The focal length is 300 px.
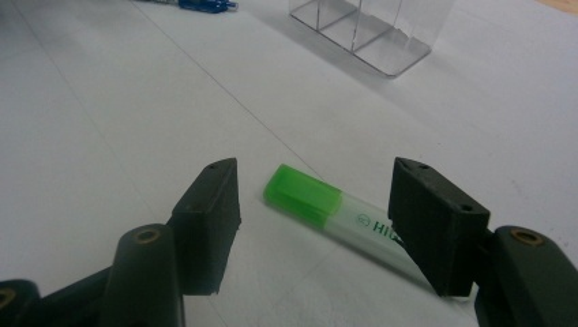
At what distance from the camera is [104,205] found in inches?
7.06

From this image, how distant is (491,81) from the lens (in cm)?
23.1

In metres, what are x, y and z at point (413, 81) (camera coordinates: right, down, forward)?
(0.098, -0.065, 0.232)

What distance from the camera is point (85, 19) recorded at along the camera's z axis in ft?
0.94

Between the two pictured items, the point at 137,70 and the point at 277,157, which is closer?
the point at 277,157

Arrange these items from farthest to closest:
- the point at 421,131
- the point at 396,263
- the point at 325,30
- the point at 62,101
the point at 325,30 > the point at 62,101 > the point at 421,131 > the point at 396,263

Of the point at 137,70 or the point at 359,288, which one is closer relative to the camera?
the point at 359,288

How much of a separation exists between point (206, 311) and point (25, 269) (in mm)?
103

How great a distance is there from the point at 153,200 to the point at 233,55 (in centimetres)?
14.2

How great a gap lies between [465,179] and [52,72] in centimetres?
32.5

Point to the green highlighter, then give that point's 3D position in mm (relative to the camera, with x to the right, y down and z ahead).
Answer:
(327, 207), at (21, 24, 160)

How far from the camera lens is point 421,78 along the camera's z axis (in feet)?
0.77

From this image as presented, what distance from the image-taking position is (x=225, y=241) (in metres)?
0.09

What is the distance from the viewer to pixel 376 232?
15.3 cm

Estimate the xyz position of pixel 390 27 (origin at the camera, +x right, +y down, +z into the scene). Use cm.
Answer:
(7.5, -9.9, 21.7)

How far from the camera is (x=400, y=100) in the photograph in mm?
221

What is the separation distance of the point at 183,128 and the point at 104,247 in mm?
90

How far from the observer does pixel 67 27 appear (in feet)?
0.92
